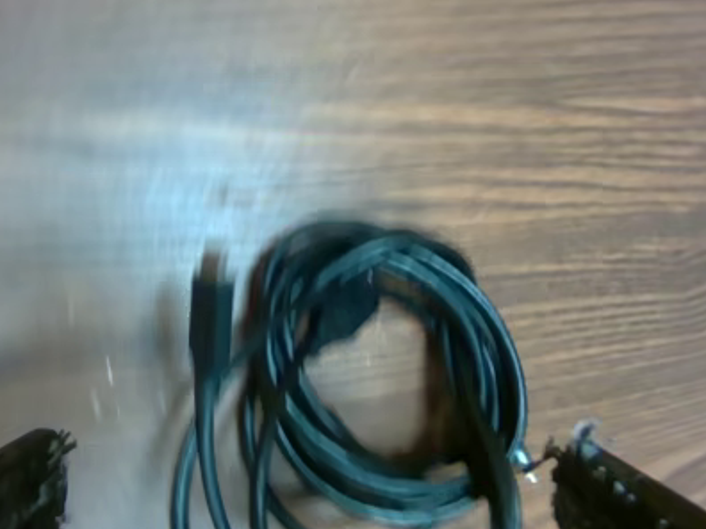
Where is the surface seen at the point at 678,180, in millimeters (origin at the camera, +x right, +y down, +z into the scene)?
(154, -40, 283)

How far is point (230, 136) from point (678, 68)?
0.226m

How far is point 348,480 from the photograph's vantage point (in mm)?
197

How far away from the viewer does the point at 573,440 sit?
0.247 metres

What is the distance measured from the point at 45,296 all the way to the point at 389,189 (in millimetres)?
126

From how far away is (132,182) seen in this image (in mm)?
186

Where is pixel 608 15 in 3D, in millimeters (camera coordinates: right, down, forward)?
(119, -116, 274)

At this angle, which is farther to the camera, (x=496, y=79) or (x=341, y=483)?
(x=496, y=79)

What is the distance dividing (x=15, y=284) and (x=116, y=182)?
0.145ft

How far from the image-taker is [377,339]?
21.6cm

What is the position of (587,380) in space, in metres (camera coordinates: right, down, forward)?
(0.099, 0.049, 0.253)

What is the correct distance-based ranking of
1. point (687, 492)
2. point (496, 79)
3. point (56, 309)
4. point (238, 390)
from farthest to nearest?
point (687, 492) → point (496, 79) → point (238, 390) → point (56, 309)

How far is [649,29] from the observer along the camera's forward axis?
284mm

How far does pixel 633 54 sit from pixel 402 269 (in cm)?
16.6

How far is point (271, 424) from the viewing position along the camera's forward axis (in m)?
0.193

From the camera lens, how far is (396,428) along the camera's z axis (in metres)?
0.216

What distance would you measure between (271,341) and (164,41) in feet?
0.356

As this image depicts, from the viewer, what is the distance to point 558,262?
0.252 meters

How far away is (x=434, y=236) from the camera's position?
22.9cm

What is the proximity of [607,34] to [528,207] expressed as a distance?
0.318ft

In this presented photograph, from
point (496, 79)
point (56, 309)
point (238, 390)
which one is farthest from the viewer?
point (496, 79)

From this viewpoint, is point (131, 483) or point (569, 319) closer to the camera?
point (131, 483)

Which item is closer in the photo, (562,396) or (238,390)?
(238,390)
